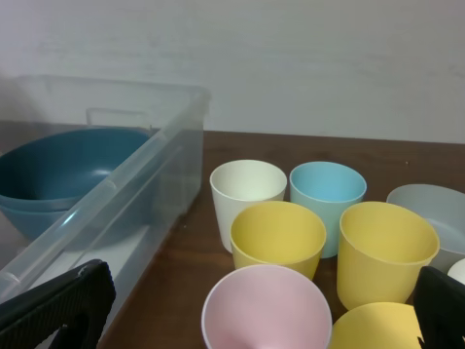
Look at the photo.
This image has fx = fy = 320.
Relative to the TCP, is the blue bowl located at (40, 178) off to the right? Format: JSON
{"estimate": false}
Are your fingers closer to the container located at (160, 111) or the pink cup? Format: JSON
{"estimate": "pink cup"}
Estimate depth: the blue bowl located at (40, 178). Measure in cm. Format: JSON
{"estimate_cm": 36.0}
